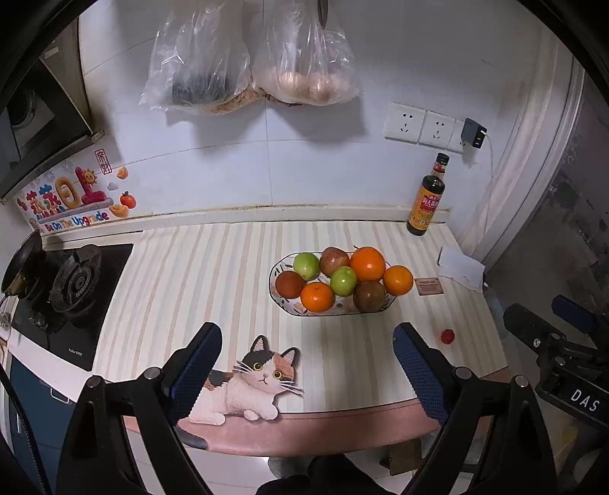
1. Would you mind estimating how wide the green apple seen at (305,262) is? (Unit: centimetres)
It's about 5.9 centimetres across.
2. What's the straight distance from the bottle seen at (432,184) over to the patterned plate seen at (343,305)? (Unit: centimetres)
Roughly 36.0 centimetres in a straight line.
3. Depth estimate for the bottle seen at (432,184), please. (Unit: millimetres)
About 490 millimetres.
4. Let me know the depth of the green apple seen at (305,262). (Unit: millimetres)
About 467 millimetres.
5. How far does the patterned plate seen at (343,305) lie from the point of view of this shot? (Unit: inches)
Around 18.2 inches.
